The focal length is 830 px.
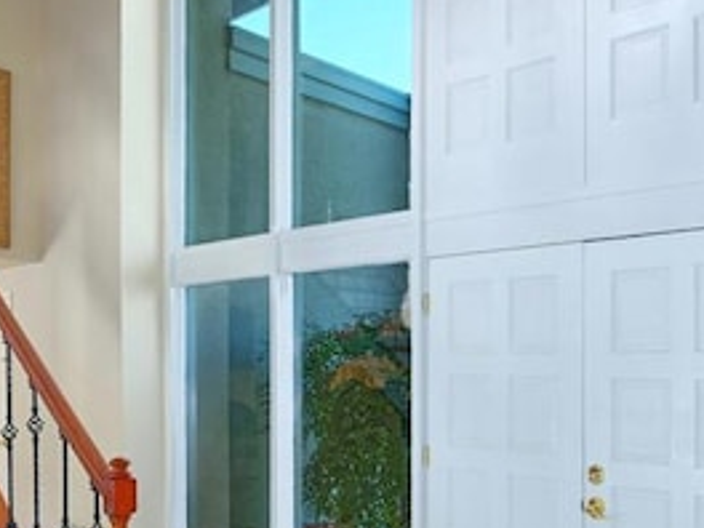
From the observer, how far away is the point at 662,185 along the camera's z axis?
325 centimetres

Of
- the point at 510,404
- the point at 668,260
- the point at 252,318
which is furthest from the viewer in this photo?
the point at 252,318

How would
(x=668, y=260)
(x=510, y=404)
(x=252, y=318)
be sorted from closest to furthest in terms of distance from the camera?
1. (x=668, y=260)
2. (x=510, y=404)
3. (x=252, y=318)

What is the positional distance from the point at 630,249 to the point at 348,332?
1979 mm

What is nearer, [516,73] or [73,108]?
[516,73]

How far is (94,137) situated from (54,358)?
1621mm

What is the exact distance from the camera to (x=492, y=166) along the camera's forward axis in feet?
13.0

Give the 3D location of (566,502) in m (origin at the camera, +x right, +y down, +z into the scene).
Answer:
(0.95, 1.06, 3.56)

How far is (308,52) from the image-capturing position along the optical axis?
529 cm

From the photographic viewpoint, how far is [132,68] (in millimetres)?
6085

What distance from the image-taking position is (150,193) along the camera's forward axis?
6154 millimetres

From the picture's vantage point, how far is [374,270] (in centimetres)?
471

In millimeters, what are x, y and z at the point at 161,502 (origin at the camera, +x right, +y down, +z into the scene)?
(-1225, 1623, 6038)

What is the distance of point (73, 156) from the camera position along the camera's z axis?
21.3ft

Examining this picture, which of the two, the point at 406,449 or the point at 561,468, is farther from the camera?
the point at 406,449

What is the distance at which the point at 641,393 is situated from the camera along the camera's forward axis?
3301 millimetres

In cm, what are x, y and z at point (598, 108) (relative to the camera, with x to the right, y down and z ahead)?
(108, -68, 350)

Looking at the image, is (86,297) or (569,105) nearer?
(569,105)

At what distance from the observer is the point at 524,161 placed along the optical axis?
3.81 meters

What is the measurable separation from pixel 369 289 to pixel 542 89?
5.16ft

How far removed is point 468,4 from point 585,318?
170 cm

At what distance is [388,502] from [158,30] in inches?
144

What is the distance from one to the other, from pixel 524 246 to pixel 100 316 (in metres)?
3.40
